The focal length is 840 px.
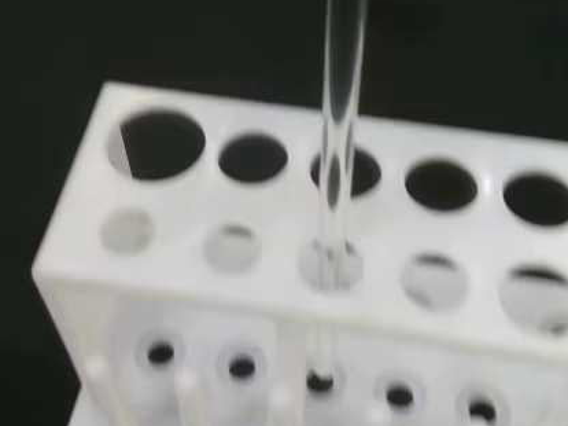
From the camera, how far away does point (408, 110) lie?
37.7 cm

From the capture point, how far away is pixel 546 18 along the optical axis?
16.10 inches

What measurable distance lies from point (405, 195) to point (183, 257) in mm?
67

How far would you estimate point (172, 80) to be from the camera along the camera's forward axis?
0.386 metres

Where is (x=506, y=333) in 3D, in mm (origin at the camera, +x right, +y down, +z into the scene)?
(58, 31, 222)

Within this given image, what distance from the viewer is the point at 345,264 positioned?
9.31 inches

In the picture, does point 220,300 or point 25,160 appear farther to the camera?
point 25,160

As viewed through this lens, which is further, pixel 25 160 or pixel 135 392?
pixel 25 160

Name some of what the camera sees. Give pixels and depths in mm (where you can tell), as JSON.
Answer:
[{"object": "thin clear glass rod", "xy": [340, 102]}, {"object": "white test tube rack", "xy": [372, 294], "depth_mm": 229}]

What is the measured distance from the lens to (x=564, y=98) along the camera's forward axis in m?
0.382

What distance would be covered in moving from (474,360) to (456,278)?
0.033 metres

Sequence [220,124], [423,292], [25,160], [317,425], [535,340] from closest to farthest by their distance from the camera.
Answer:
[535,340], [220,124], [317,425], [423,292], [25,160]

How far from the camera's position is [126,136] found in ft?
1.210

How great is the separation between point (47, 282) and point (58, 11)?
0.706ft

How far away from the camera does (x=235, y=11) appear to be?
41.1 cm

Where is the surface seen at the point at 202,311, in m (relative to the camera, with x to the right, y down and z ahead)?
(-0.031, 0.037, 0.315)

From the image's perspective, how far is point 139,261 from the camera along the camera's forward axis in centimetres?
23.4

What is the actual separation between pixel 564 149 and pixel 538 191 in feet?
0.332
